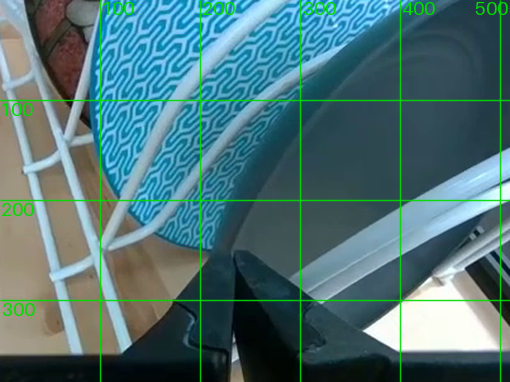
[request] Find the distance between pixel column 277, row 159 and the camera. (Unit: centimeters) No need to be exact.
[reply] From the viewpoint of this photo, pixel column 277, row 159 is 12 centimeters away.
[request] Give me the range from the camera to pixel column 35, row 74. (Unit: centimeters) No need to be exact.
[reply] From the viewpoint of this photo, pixel column 35, row 74 is 27 centimeters away.
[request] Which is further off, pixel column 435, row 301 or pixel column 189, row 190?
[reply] Of pixel column 435, row 301 and pixel column 189, row 190, the more remote from the camera is pixel column 435, row 301.
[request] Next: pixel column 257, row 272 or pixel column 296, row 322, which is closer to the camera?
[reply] Of pixel column 257, row 272 and pixel column 296, row 322, the one in front from the camera's view is pixel column 296, row 322.
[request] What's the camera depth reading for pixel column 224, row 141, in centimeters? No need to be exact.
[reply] The camera sees pixel column 224, row 141 at a depth of 16 centimeters.
